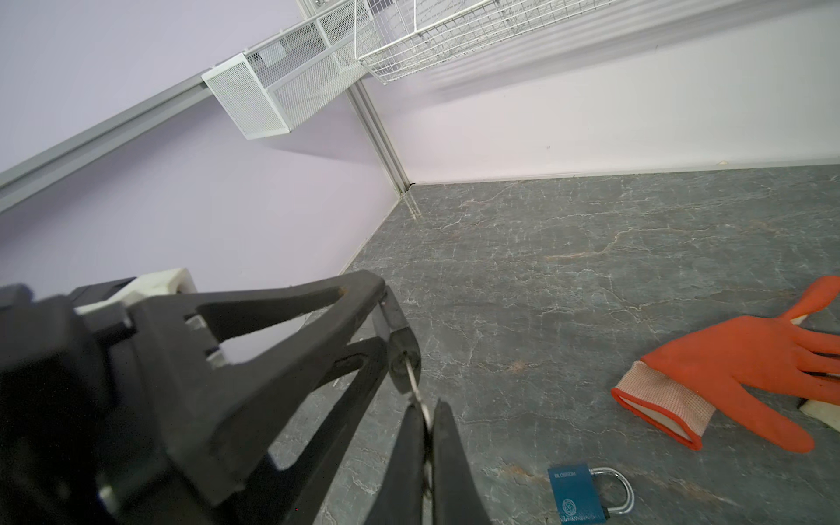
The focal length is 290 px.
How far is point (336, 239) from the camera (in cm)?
67.9
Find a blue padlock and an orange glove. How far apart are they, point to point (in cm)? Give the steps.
Blue padlock: pixel (575, 496), depth ≈ 24.7 cm
Orange glove: pixel (757, 352), depth ≈ 24.8 cm
Gap in the image plane ≈ 19.1 cm
Depth gap = 24.8 - 24.7 = 0.1 cm
Distance = sqrt(gap in the image plane^2 + depth gap^2) = sqrt(19.1^2 + 0.1^2) = 19.1 cm
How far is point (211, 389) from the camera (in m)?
0.07
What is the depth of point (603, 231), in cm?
43.5
